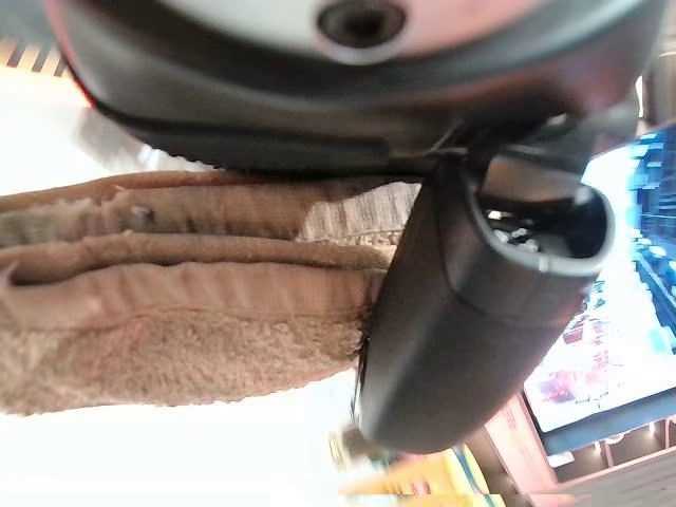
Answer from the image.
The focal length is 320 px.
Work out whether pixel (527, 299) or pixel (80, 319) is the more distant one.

That's pixel (80, 319).

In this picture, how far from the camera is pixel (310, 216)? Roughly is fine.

Close to 9 cm.

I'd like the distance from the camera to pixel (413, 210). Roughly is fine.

The camera is 7 cm from pixel (413, 210).

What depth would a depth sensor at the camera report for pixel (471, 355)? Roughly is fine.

Close to 6 cm.

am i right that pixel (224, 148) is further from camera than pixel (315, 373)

No

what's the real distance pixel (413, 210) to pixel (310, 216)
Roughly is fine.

I'd say 3 cm.

